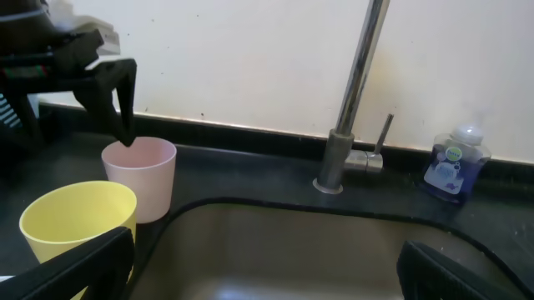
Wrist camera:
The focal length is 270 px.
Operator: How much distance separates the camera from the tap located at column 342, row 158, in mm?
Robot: ~412 mm
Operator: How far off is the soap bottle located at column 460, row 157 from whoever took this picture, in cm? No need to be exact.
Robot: ~43 cm
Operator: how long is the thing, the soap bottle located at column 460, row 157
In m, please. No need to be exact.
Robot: ~0.13 m
